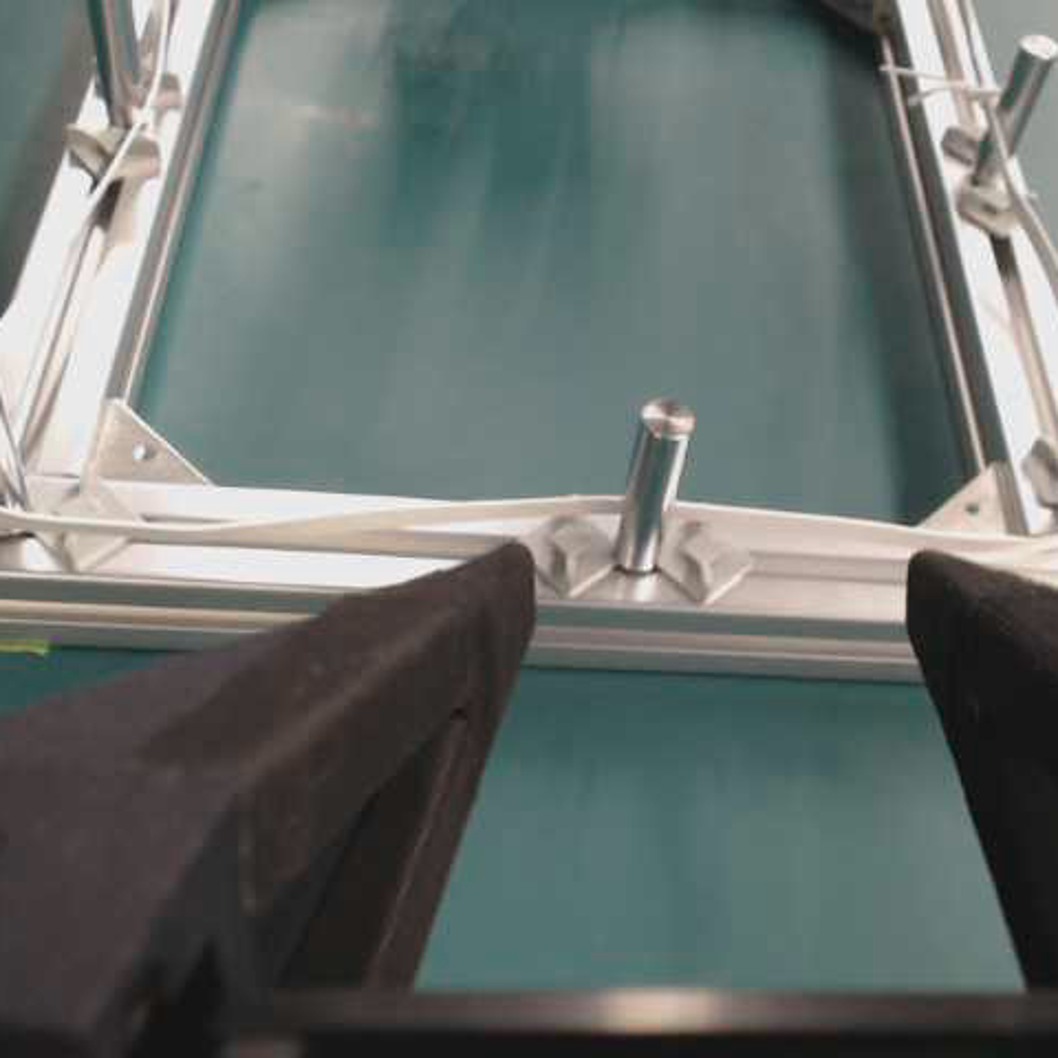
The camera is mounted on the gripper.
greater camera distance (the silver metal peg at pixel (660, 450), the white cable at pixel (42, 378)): white cable
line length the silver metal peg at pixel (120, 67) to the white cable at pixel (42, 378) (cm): 10.1
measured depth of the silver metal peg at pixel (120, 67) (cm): 40.2
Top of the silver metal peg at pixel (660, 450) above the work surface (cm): 8.4
